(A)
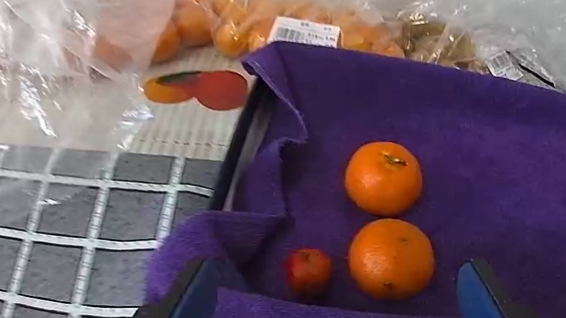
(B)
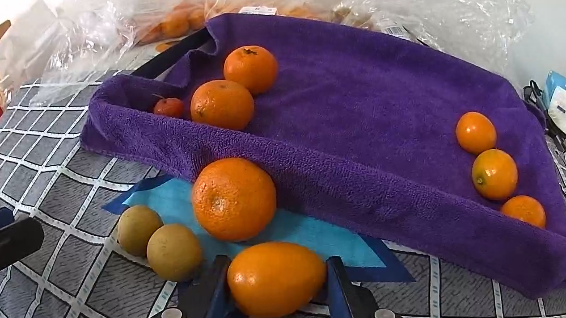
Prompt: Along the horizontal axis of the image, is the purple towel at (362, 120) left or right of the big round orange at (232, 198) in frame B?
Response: right

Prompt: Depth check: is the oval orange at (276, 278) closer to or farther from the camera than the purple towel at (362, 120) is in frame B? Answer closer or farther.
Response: closer

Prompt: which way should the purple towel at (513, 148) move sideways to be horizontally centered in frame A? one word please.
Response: left

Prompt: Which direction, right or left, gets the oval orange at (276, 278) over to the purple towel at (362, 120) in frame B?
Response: right

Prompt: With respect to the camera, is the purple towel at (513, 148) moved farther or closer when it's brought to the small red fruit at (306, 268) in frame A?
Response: closer

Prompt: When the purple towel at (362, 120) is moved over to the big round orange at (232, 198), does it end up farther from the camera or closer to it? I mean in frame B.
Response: closer

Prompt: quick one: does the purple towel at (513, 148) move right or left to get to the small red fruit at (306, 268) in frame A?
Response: left

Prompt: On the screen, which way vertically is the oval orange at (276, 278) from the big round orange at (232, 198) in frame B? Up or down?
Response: down

